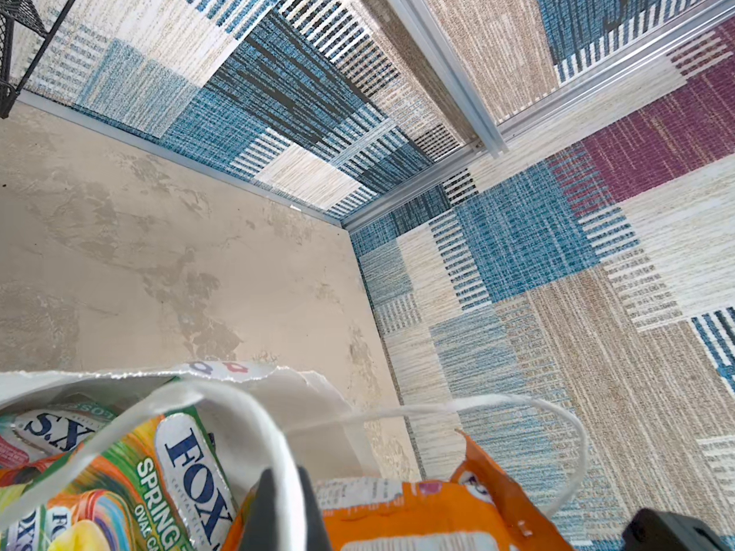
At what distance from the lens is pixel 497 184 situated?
0.90 metres

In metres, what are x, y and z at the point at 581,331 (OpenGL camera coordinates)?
(0.368, -0.092, -0.808)

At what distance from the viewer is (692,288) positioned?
0.75 meters

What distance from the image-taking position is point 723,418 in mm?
716

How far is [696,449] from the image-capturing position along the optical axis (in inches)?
28.58

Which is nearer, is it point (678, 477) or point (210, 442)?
point (210, 442)

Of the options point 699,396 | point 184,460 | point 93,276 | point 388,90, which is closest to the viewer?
point 184,460

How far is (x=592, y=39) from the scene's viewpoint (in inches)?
29.07

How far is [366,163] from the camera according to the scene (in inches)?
33.59

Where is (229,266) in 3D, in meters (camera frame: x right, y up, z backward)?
(-0.219, 0.014, -0.586)

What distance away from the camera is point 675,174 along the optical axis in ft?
2.53

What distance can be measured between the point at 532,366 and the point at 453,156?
1.435 feet

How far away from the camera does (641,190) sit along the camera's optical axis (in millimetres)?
789

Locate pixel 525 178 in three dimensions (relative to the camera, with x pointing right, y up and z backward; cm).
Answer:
(30.6, 18.5, -88.0)

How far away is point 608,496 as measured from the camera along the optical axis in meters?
0.77

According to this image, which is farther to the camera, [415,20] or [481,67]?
[481,67]

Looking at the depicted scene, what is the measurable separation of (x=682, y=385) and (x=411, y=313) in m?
0.45

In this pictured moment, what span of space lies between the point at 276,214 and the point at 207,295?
276 millimetres

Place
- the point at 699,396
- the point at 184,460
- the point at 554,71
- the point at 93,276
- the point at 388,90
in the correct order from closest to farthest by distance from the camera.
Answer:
the point at 184,460, the point at 93,276, the point at 388,90, the point at 699,396, the point at 554,71

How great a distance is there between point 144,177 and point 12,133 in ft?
0.53

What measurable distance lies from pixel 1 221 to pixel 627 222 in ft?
3.04

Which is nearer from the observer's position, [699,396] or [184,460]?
[184,460]

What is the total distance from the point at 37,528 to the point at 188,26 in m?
0.49
